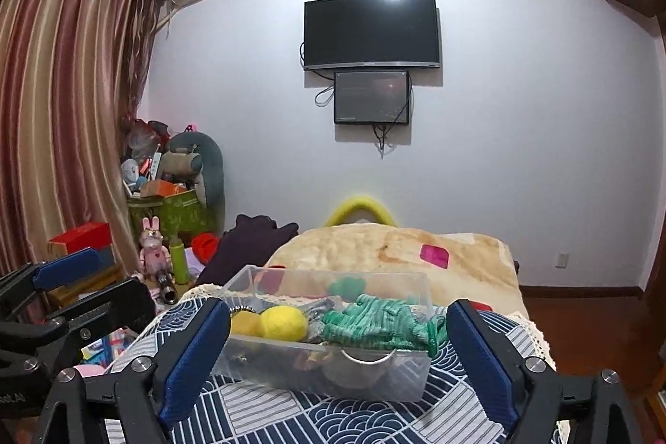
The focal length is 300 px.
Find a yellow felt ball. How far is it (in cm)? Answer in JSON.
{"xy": [282, 322], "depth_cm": 27.0}
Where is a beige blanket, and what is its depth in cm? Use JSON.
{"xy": [479, 272], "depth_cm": 75.0}
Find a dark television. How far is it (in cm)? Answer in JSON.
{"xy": [375, 31], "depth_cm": 129.9}
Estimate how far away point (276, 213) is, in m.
1.817
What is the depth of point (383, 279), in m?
0.385
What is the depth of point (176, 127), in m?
1.816
